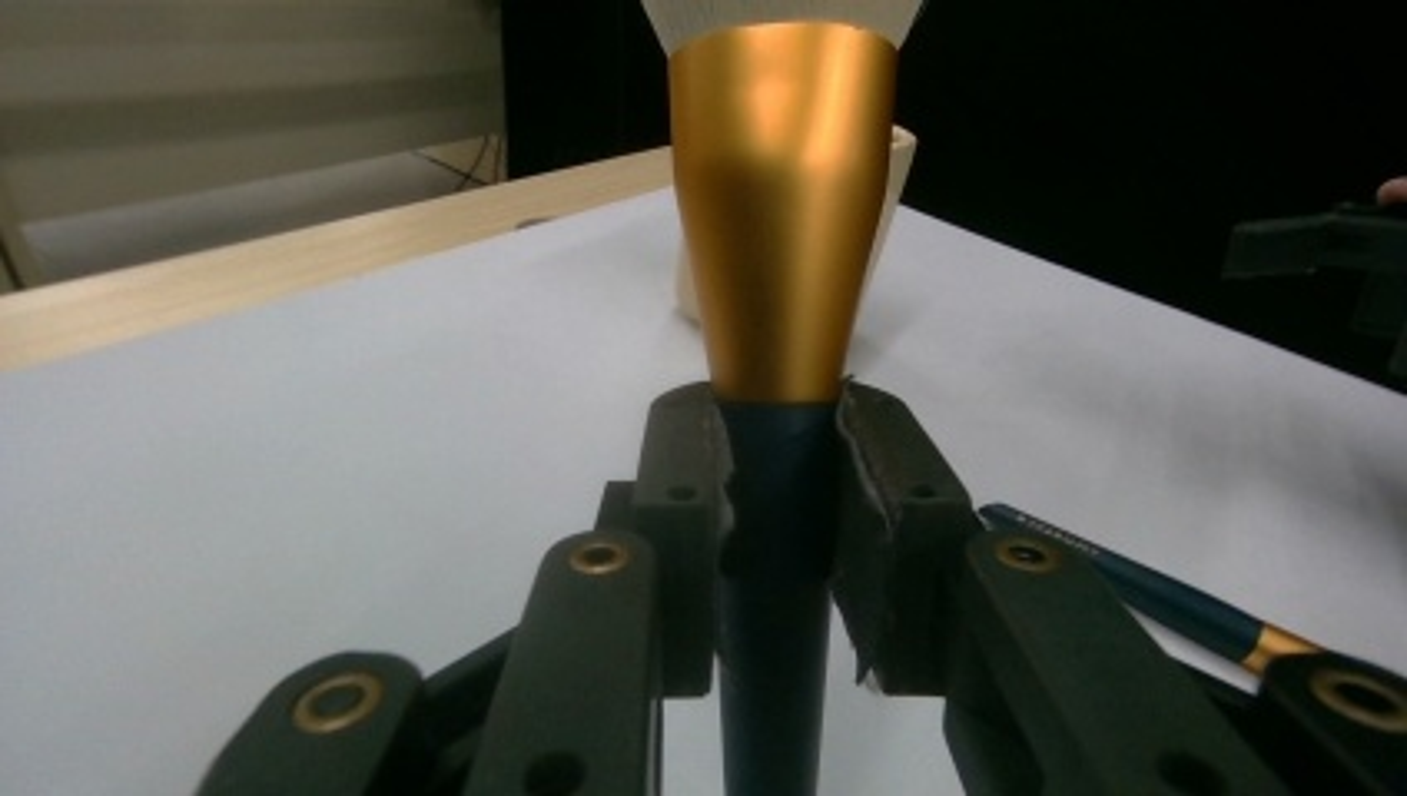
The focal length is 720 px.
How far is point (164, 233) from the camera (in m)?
1.346
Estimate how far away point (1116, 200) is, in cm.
82.5
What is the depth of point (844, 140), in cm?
7.8
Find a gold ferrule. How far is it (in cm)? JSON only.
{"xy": [778, 87], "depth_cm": 7.6}
